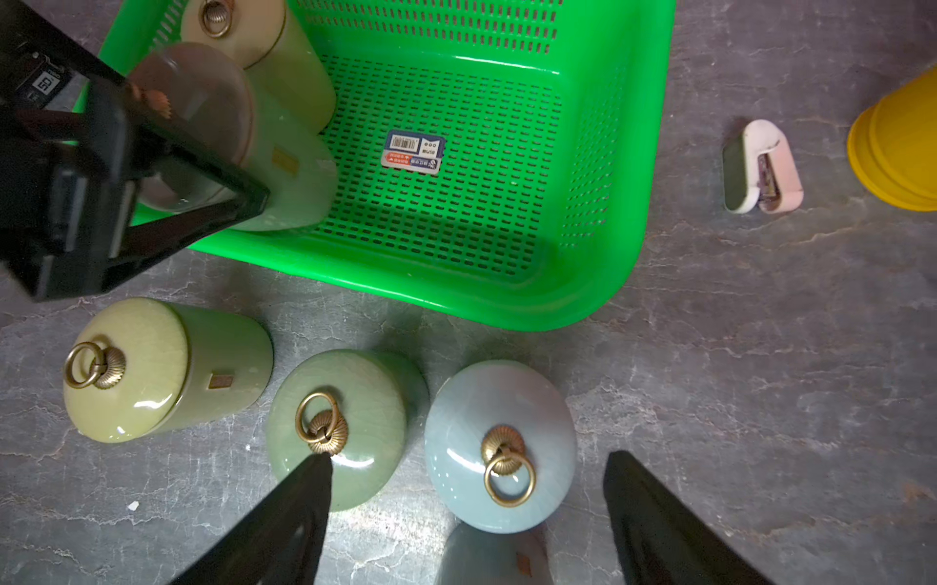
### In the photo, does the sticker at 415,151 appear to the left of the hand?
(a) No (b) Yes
b

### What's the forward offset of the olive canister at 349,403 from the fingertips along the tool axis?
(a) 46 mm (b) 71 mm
b

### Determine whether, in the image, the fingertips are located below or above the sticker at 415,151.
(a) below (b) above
a

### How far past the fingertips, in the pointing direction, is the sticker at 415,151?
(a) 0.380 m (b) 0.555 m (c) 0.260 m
c

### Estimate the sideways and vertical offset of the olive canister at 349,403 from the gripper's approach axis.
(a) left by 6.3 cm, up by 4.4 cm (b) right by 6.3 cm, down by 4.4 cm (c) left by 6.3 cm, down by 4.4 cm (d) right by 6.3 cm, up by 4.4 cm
c

